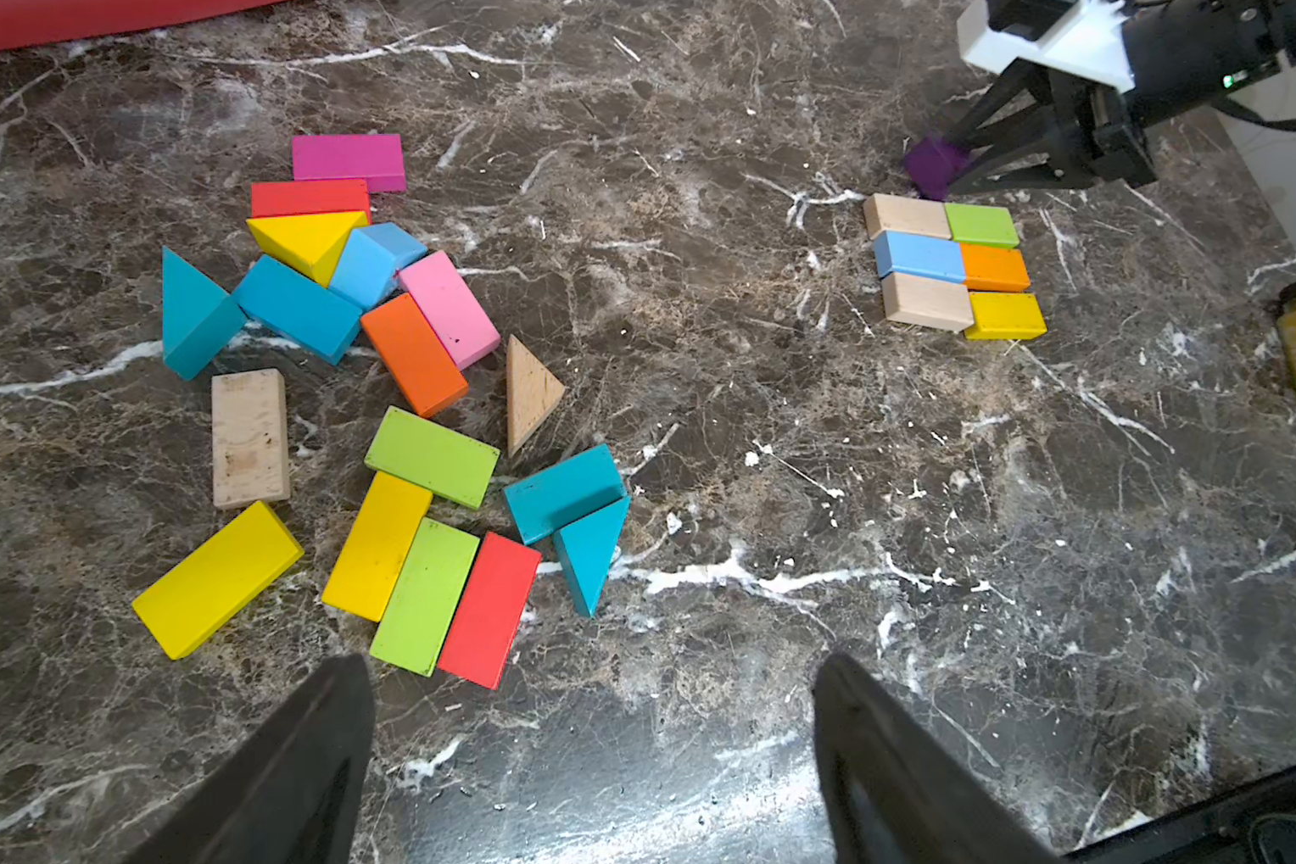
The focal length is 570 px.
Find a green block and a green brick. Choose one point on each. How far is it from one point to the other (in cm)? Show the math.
Green block: at (443, 549), depth ≈ 27.3 cm
Green brick: at (980, 225), depth ≈ 42.9 cm
Offset in the image plane ≈ 41.0 cm
Depth offset = 42.9 - 27.3 = 15.6 cm
Distance = sqrt(offset in the image plane^2 + depth offset^2) = sqrt(41.0^2 + 15.6^2) = 43.9 cm
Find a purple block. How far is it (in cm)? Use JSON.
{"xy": [330, 158], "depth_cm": 32.8}
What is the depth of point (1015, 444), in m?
0.388
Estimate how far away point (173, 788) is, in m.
0.236
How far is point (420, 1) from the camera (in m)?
0.398
